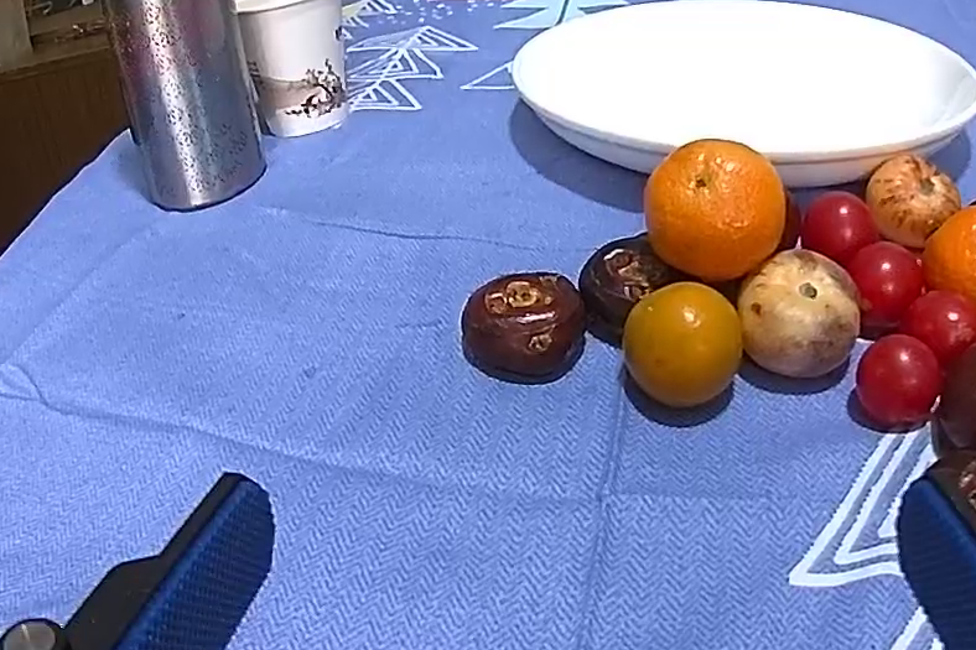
To hide the orange near (715, 199), which half of the photo should you cover, the left or right? right
With view-space z negative in front of the camera, would the paper cup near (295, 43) or the orange near (715, 199) have a z of smaller magnitude? Answer the paper cup or the orange near (715, 199). the orange
If the dark wrinkled fruit near (522, 322) were pulled directly toward the paper cup, would it move to the right or left in the image? left
Which side of the frame, right or left, would you cut away to lose the dark wrinkled fruit near (522, 322) while keeping the orange near (715, 199)? left
Sorting the paper cup and the orange near (715, 199) by pixel row counted from the top, largest first, which ends up first in the list: the orange near (715, 199) or the paper cup? the orange
